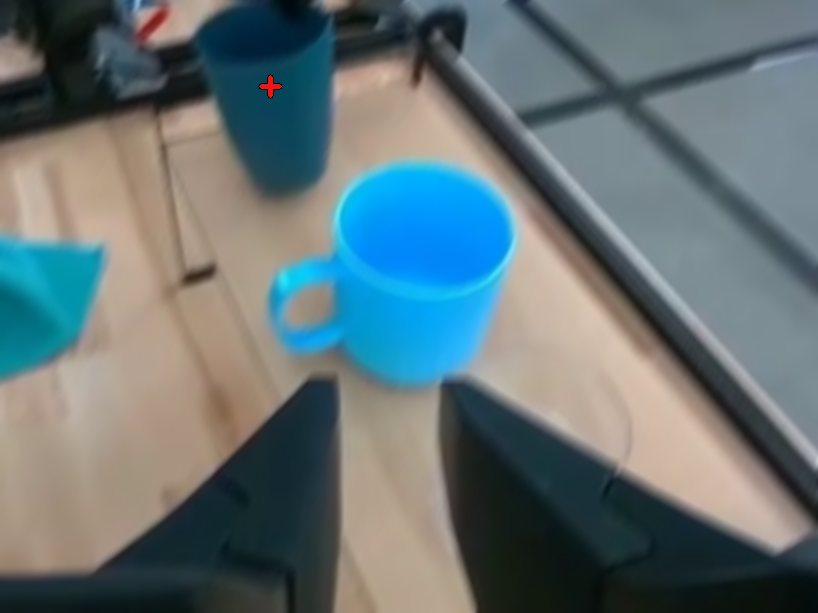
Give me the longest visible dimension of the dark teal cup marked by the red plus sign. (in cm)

11.5 centimetres

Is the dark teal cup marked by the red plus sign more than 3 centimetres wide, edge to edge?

yes

